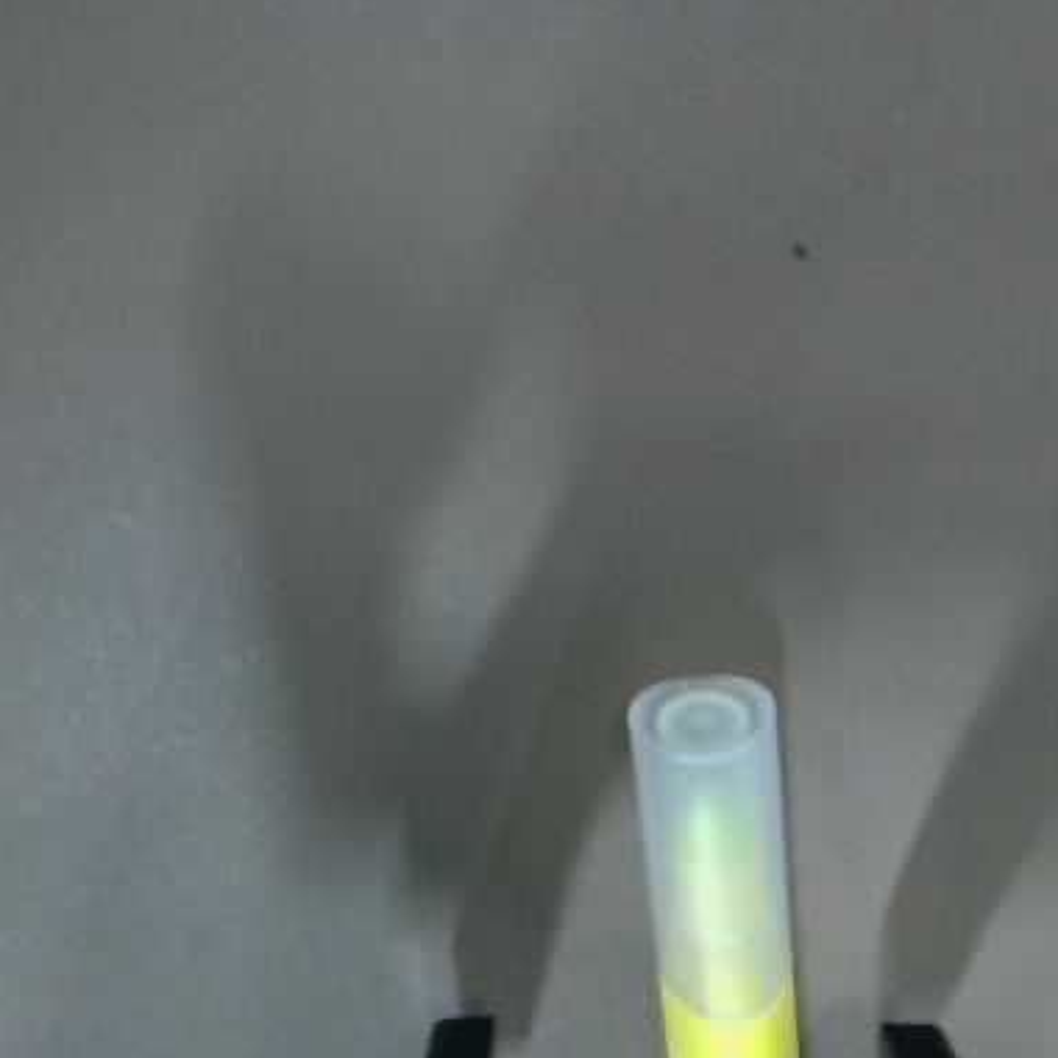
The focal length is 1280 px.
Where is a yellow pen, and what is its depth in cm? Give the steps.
Pixel: (716, 881)
Opposite edges: (648, 875), (786, 866)
Span in pixels = √((786 - 648)² + (875 - 866)²) = 138 px
Actual span ≈ 1.5 cm
Distance = focal length · actual span / span in pixels = 1280 · 1.5 / 138 = 13.9 cm
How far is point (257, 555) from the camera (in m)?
0.13
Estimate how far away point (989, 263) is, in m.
0.13
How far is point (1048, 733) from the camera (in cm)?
14.5
